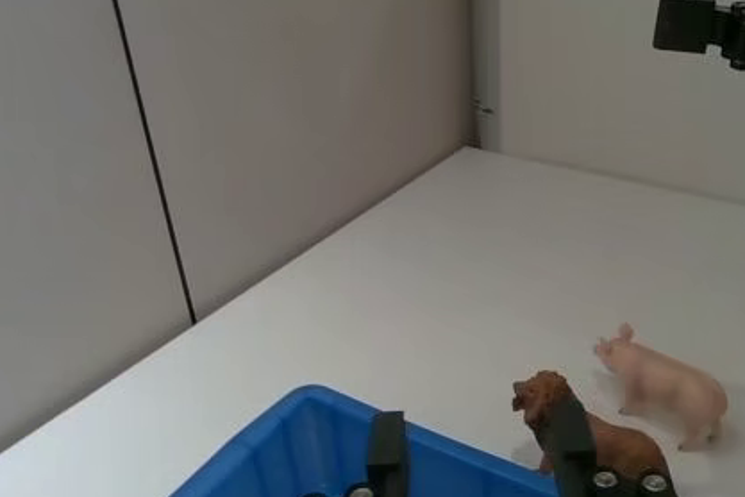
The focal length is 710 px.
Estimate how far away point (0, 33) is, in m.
0.388
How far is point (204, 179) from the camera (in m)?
0.535
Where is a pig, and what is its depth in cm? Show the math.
Position in the image: (661, 381)
Edge pixels: (593, 347), (720, 428)
Span in the image = √((720 - 593)² + (428 - 347)²) = 151 px
True span ≈ 9.0 cm
Distance from the camera = focal length × true span / span in the image = 710 × 9.0 / 151 = 42.3 cm
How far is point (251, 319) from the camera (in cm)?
54.7
